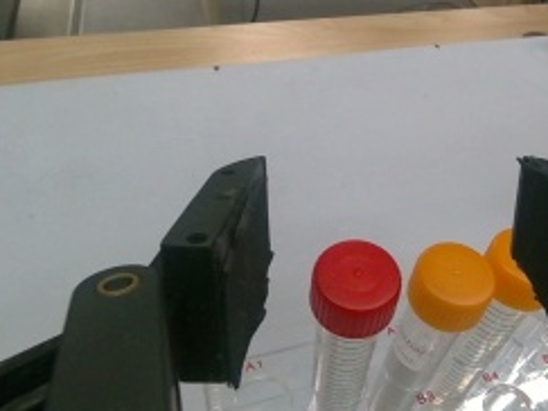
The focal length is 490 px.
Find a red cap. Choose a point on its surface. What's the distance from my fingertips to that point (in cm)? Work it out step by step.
Where the fingertips would meet: at (385, 195), depth ≈ 11.2 cm
Red cap: at (357, 283), depth ≈ 11.0 cm
Ahead = object depth − fingertip depth = 11.0 − 11.2 = -0.2 cm
Right of the fingertips ≈ -0.6 cm
Down from the fingertips ≈ 2.0 cm
Total distance = √(ahead² + right² + down²) = √((-0.2)² + (-0.6)² + 2.0²) = 2.1 cm
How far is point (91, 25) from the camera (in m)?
1.706
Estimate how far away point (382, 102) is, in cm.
38.0
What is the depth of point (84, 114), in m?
0.331
